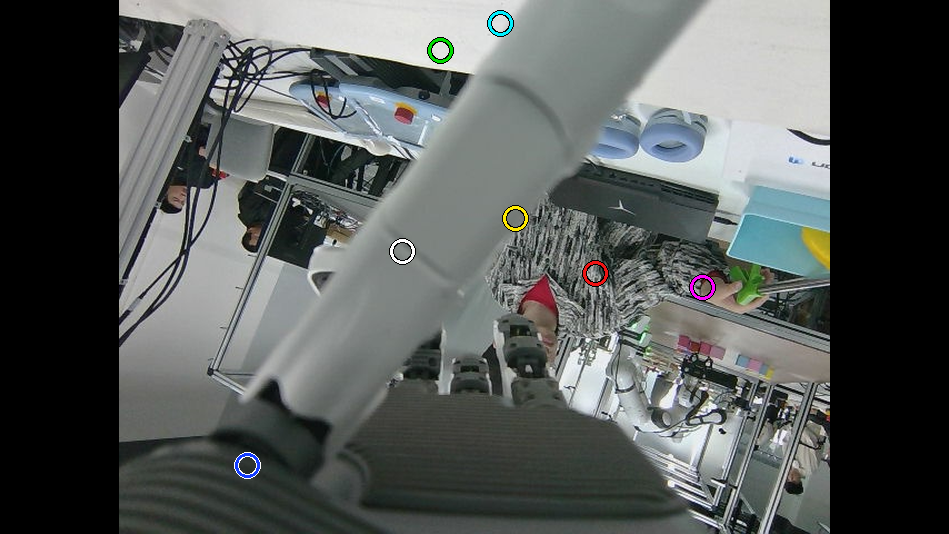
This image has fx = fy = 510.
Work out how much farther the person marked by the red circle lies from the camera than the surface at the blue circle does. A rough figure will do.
136 centimetres
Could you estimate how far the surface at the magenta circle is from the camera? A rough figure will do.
120 centimetres
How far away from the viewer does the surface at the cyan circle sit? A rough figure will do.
51 centimetres
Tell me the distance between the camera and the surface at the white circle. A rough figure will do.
8 centimetres
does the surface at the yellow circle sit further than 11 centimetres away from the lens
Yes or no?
No
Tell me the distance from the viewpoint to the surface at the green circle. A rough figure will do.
61 centimetres
